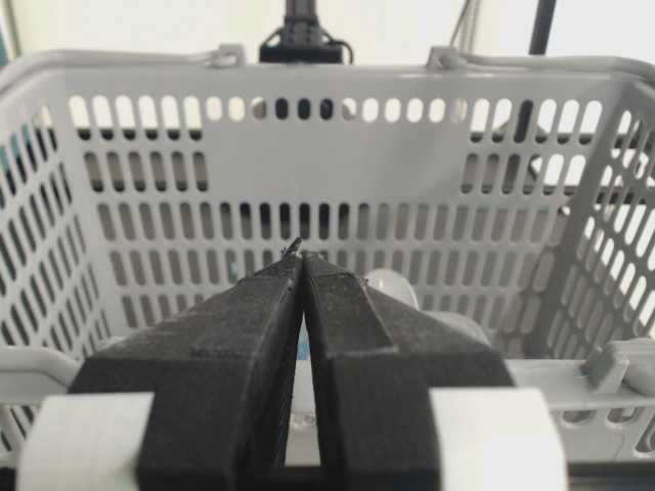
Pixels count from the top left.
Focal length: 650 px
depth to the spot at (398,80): 38.9 cm
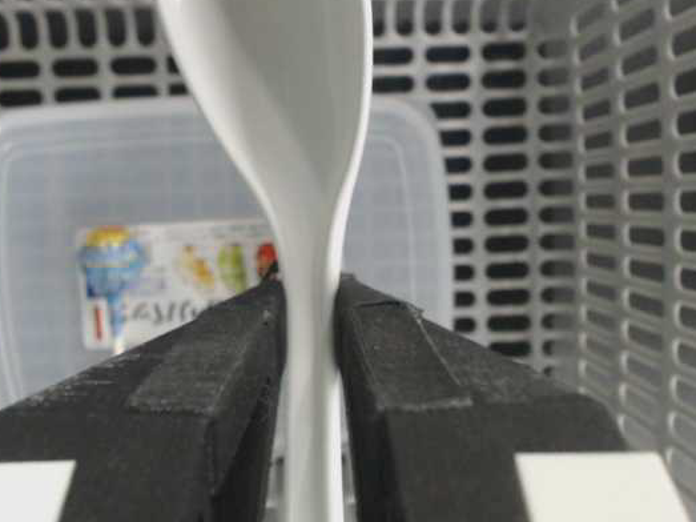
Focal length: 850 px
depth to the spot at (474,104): 45.6 cm
